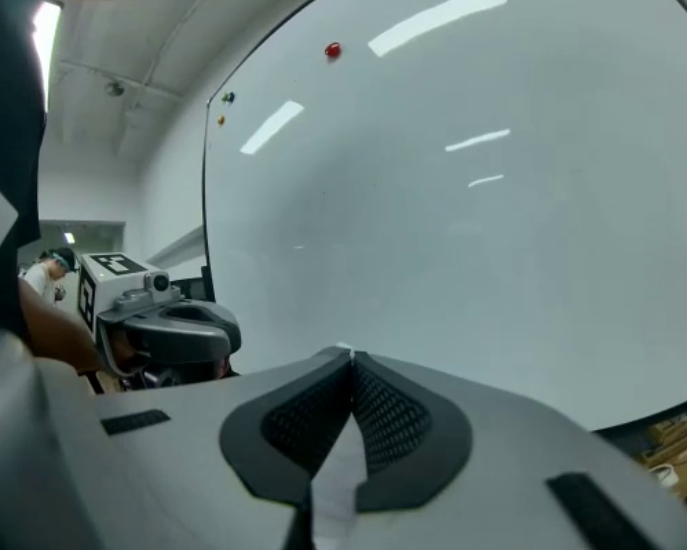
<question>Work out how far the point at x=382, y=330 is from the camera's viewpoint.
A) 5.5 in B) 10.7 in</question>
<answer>B</answer>
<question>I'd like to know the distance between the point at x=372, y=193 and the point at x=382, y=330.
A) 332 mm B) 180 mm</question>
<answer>B</answer>
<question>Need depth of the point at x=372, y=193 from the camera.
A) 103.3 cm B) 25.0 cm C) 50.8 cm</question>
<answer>B</answer>
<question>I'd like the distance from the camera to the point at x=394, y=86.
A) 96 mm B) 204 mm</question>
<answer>B</answer>
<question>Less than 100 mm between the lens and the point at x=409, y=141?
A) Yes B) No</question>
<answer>B</answer>
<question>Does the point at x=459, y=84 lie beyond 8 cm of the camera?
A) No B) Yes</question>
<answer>B</answer>
